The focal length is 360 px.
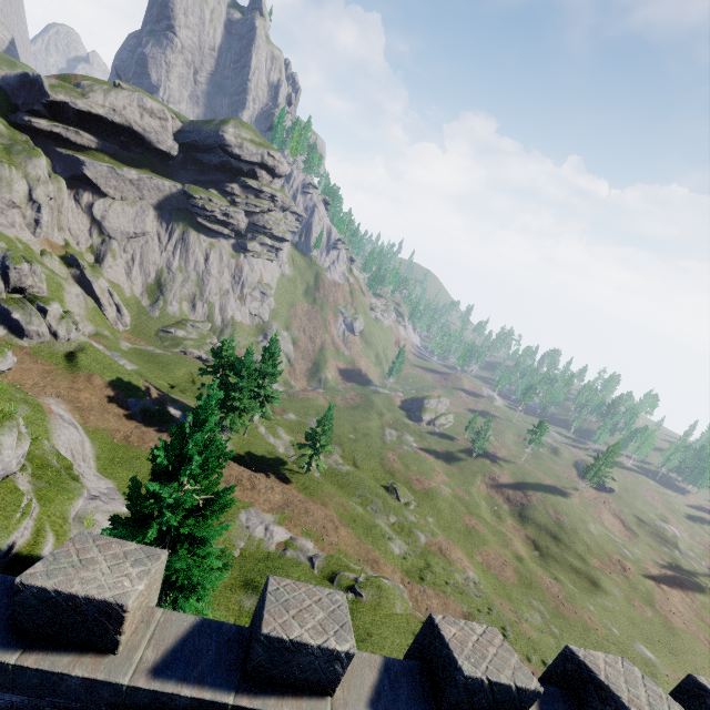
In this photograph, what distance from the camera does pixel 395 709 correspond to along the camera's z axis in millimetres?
5195

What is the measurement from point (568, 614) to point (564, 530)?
2273 centimetres

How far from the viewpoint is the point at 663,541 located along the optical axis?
7475cm

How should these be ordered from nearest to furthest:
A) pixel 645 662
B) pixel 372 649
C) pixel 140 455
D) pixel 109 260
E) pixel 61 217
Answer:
pixel 372 649 → pixel 140 455 → pixel 645 662 → pixel 61 217 → pixel 109 260

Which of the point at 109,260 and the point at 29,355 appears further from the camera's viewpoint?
the point at 109,260

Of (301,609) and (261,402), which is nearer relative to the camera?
(301,609)

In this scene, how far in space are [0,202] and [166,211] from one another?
2605cm

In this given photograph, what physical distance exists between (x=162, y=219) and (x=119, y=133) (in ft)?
50.6

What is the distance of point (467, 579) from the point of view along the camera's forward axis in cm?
4134

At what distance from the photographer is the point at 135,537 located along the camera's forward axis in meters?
12.5

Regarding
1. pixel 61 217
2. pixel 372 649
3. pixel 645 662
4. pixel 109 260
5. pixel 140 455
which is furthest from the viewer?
pixel 109 260

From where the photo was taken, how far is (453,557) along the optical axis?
43938 millimetres

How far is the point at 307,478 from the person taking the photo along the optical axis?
44.5 meters

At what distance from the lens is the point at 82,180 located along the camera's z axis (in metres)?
63.4

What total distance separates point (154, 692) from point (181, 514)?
9624mm

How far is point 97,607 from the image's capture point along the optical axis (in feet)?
14.4

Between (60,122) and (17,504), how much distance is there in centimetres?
7314

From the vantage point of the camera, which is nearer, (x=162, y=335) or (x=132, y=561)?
(x=132, y=561)

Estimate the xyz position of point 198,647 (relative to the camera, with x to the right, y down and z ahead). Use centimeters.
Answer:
(-224, 417, 506)

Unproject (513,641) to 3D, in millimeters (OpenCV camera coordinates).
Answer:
(15308, 27769, 34375)

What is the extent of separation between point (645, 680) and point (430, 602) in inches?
1341

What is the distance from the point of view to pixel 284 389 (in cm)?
7494

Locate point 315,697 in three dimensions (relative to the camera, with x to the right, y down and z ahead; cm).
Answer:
(-56, 482, 500)
